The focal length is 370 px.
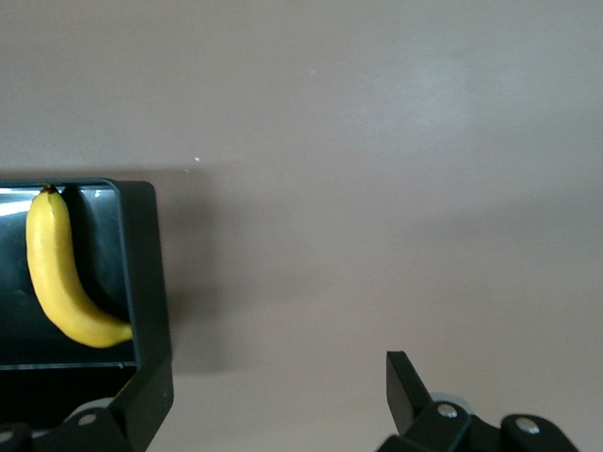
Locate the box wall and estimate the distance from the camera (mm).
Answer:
(141, 273), 345 mm

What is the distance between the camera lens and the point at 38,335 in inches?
16.75

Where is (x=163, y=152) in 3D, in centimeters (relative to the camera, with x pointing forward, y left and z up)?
(39.4, 15.2, 8.2)

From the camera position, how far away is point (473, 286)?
424 mm

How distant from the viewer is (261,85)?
1.252 ft

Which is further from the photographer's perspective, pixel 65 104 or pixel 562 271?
pixel 562 271

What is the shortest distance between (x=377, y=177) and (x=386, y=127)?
0.177 ft

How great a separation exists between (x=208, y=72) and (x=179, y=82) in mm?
33

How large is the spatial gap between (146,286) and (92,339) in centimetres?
10.6

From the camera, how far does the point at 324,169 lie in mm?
398

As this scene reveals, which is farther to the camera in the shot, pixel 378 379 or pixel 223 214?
pixel 378 379

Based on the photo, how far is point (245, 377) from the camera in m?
0.445

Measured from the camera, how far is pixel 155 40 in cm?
37.3

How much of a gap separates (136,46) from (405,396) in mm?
409

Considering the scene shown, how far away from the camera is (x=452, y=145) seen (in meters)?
0.394

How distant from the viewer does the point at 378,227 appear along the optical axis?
0.410 m

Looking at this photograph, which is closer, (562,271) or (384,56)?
(384,56)

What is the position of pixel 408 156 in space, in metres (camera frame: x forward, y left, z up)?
(0.396, -0.114, 0.077)
